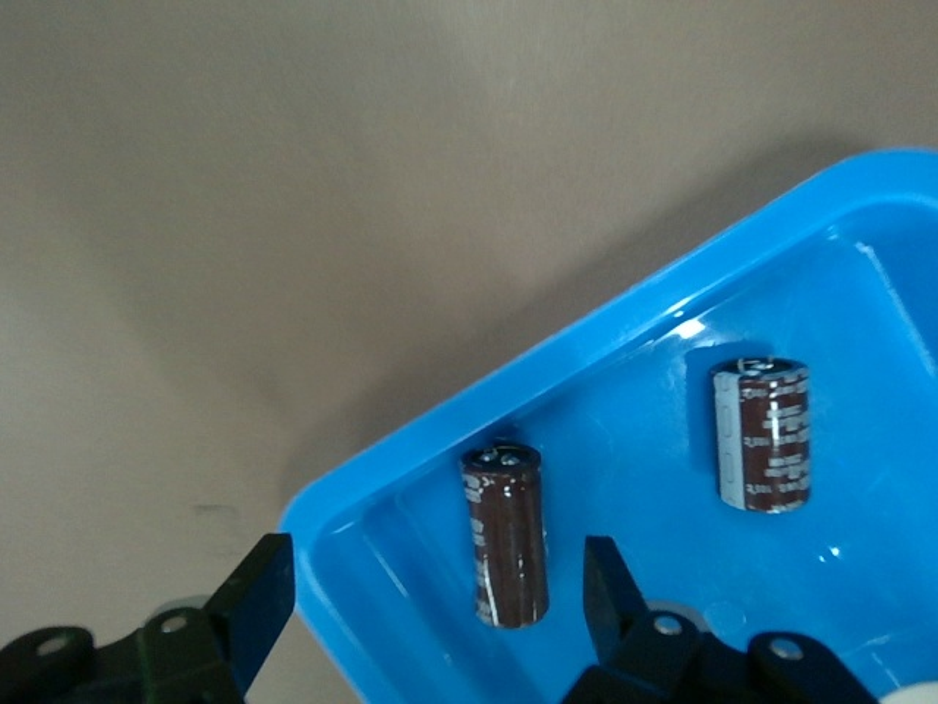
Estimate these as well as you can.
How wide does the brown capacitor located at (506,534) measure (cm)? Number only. 2.5
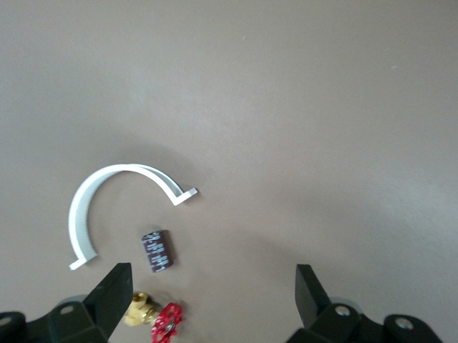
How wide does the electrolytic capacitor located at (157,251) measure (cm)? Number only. 2.9
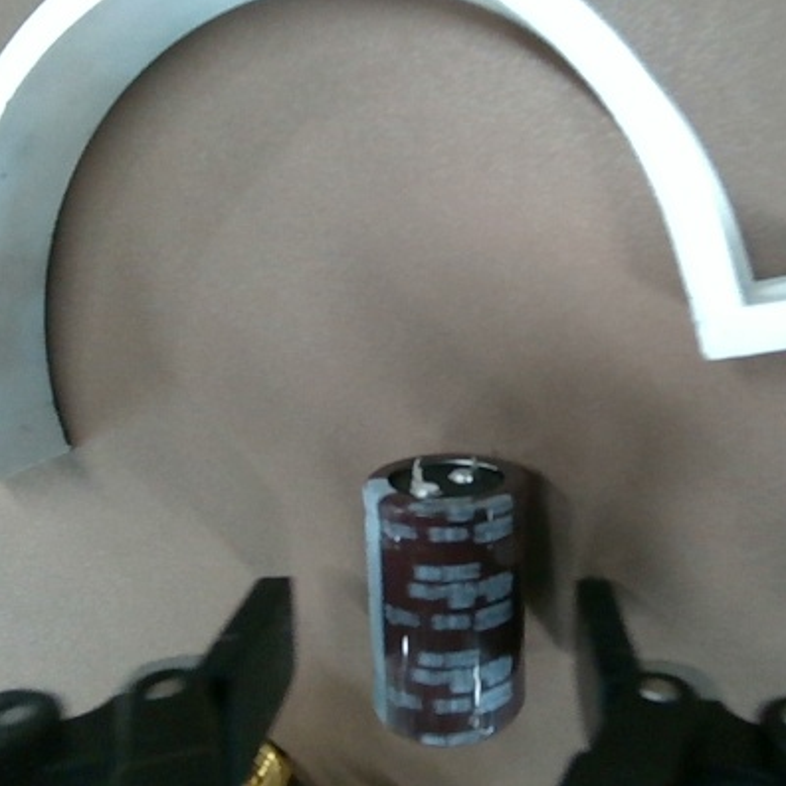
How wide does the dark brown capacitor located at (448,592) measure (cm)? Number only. 2.8
